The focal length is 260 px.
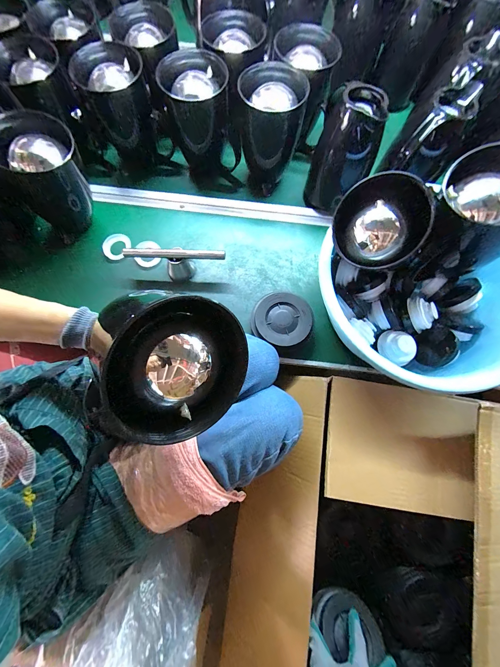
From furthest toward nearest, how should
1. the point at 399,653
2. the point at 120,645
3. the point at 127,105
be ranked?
the point at 127,105, the point at 399,653, the point at 120,645

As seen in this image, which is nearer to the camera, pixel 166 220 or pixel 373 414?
pixel 373 414

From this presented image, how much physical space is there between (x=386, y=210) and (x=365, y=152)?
216mm

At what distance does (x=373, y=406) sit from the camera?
463mm

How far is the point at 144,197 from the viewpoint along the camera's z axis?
616mm

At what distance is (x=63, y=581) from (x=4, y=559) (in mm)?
234

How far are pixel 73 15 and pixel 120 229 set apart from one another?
42.2cm

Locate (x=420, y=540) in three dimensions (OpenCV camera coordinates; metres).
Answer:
(0.315, 0.382, 0.476)

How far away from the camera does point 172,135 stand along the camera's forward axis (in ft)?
1.987

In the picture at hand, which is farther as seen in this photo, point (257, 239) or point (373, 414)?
point (257, 239)

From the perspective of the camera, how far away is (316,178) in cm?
58.8

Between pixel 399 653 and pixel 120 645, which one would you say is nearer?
pixel 120 645

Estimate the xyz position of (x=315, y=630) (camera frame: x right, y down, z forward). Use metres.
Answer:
(0.105, 0.478, 0.415)

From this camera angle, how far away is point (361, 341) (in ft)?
1.453

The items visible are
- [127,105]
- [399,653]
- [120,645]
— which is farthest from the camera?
[127,105]

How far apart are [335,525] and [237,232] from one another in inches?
26.41

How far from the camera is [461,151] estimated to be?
50.9 centimetres

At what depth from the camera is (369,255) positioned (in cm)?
41.2

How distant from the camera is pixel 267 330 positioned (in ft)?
1.618

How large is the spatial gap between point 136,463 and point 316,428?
303mm

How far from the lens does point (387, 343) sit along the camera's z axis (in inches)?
19.63

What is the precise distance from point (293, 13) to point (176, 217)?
527 millimetres

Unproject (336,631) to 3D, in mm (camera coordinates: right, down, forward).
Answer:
(143, 493, 426)
